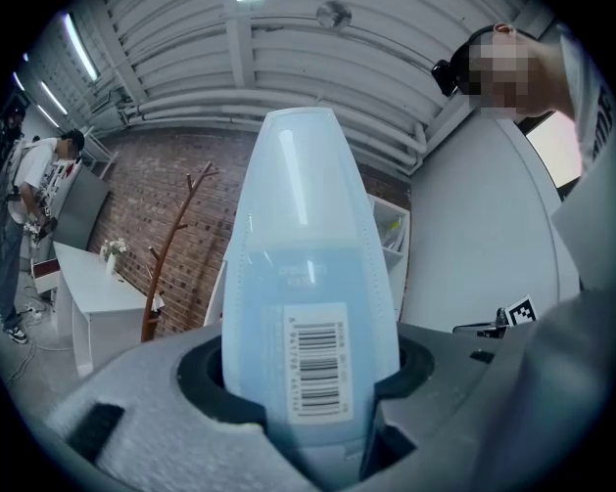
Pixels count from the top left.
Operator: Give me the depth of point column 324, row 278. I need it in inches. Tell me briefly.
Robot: The distance from the camera to point column 324, row 278 is 3.0 in.
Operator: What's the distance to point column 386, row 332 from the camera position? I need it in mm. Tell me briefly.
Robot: The camera sees point column 386, row 332 at a depth of 66 mm.
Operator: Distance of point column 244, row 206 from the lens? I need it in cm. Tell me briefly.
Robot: From the viewpoint of this photo, point column 244, row 206 is 9.3 cm away.
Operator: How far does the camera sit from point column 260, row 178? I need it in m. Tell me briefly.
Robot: From the lens, point column 260, row 178 is about 0.099 m away.
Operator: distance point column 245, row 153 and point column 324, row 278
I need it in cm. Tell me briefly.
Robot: Point column 245, row 153 and point column 324, row 278 are 157.2 cm apart.
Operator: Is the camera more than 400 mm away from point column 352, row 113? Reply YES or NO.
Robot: YES
